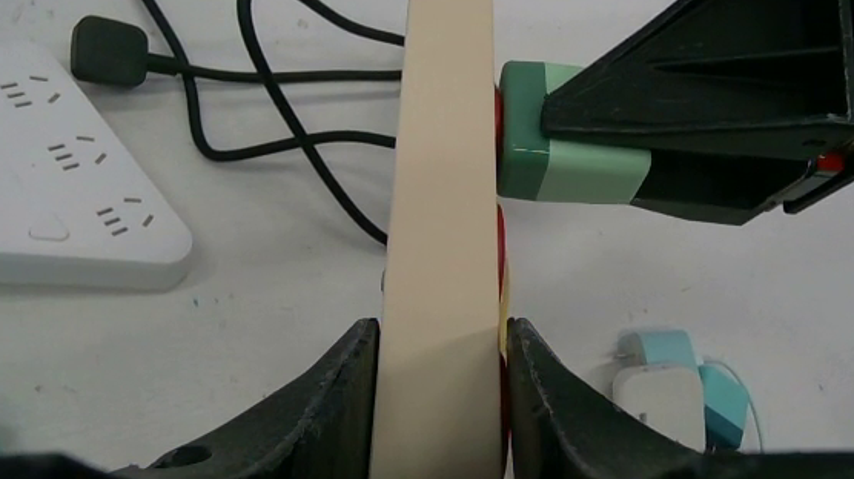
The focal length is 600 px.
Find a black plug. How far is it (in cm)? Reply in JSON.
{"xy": [109, 49], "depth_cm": 32.9}
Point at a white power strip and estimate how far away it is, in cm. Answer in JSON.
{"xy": [72, 214], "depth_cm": 28.2}
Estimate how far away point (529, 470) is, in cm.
9.5
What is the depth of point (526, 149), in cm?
17.2
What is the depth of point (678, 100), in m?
0.17
